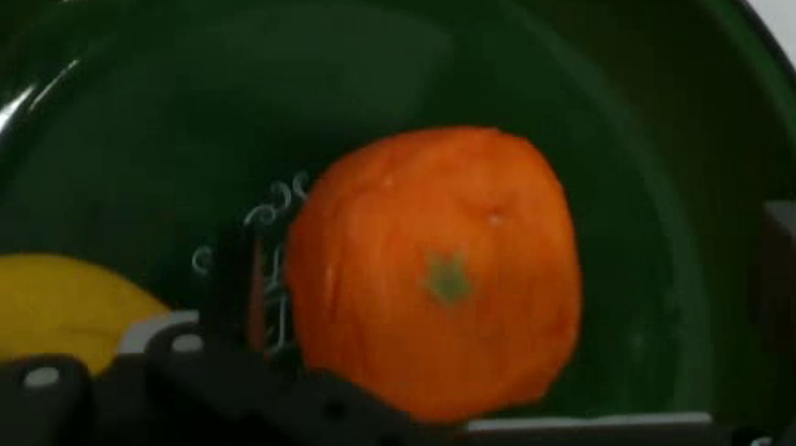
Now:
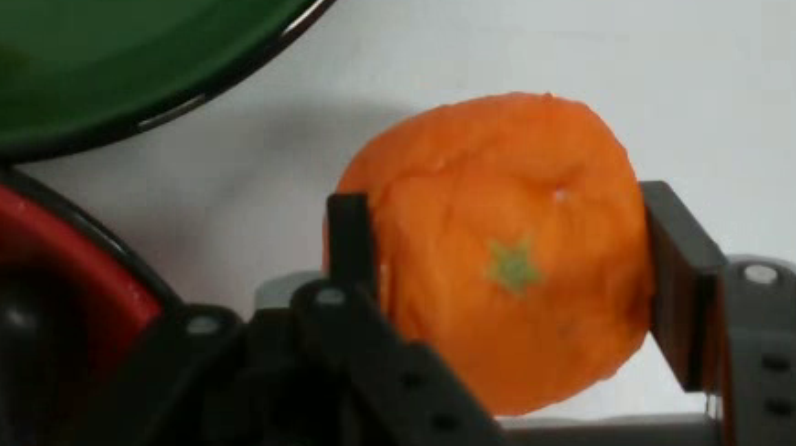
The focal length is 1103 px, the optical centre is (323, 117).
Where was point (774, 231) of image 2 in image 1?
out of view
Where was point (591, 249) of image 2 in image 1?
moved
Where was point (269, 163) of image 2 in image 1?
out of view
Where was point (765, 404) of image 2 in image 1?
on the gripper
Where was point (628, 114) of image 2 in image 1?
out of view
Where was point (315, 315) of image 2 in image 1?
on the gripper
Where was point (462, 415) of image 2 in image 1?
on the gripper
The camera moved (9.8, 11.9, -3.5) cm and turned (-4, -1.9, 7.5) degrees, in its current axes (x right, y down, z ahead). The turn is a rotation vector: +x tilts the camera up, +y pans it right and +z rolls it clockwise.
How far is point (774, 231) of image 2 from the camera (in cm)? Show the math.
Same point in image 1: out of view, so can't triangulate
Depth by eye ~ 24.9 cm
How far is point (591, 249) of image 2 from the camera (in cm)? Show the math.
Same point in image 1: it moved, so can't triangulate
Depth by eye ~ 17.6 cm
